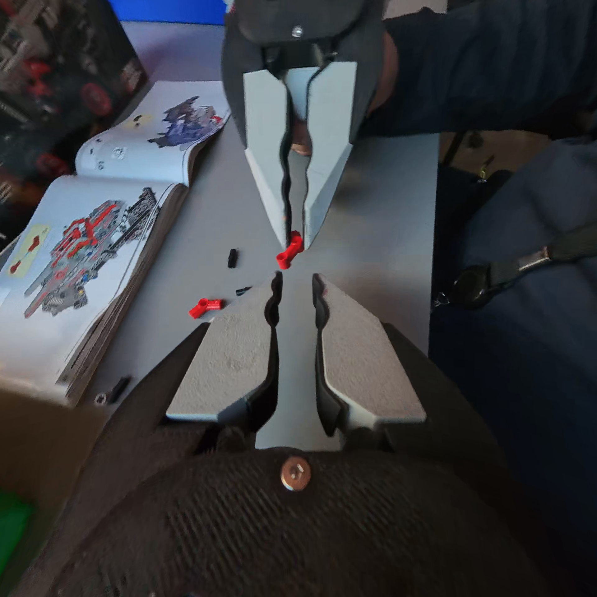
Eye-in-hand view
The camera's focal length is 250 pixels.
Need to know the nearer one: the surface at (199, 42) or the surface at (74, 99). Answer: The surface at (74, 99)
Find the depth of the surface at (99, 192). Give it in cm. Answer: 22.7 cm
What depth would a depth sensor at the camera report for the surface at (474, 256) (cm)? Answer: 19.4 cm
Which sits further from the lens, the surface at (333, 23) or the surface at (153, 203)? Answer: The surface at (153, 203)
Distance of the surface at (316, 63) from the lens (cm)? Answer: 14.9 cm
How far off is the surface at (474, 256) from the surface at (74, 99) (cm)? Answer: 41.1 cm
